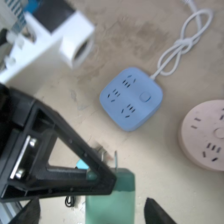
Question: Is the closest approach of the TCP's axis to the blue square power strip seen at (131, 99) within 5 cm?
Options: No | Yes
Answer: No

Question: right shift needed to reach the round pink power strip seen at (222, 134)?
Options: Yes | No
Answer: Yes

Question: How much reach is still needed along the approach axis to get level with the round pink power strip seen at (222, 134)?
Options: 6 cm | 3 cm | 12 cm
Answer: 12 cm

Question: Approach-axis distance from fingertips to the blue square power strip seen at (131, 99), please.
Options: 14 cm | 20 cm | 10 cm
Answer: 20 cm

